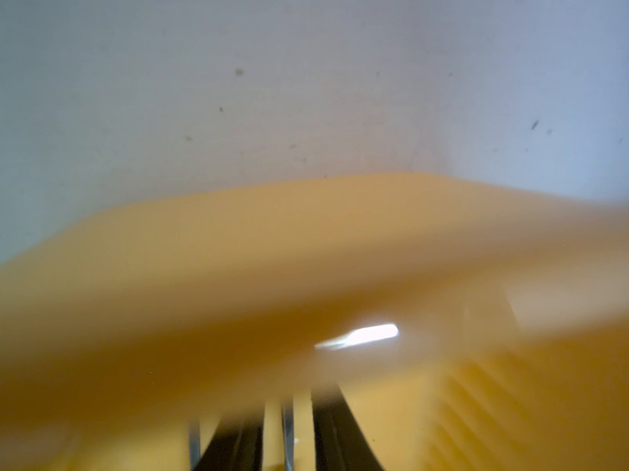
**Question:** How far off is the surface at x=56, y=61 from whoever took this picture? No need to be exact.
**Answer:** It's roughly 5 centimeters from the lens.

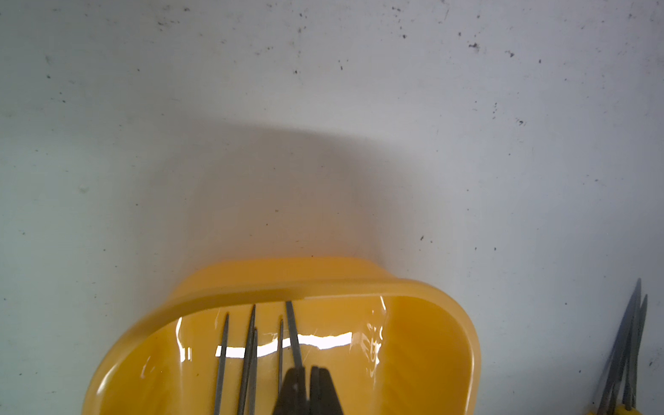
**Question:** How far off is the surface at x=470, y=138 from whoever took this picture? No need to be exact.
**Answer:** It's roughly 19 centimeters from the lens.

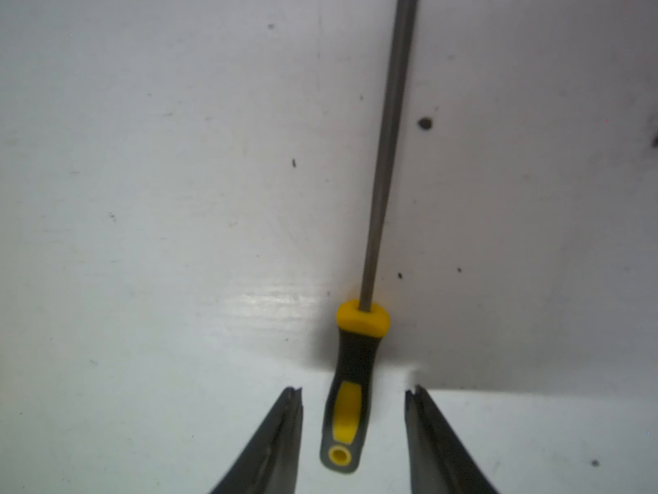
**Question:** How far off is the surface at x=423, y=200 from whoever took this picture? No need to be exact.
**Answer:** It's roughly 8 centimeters from the lens.

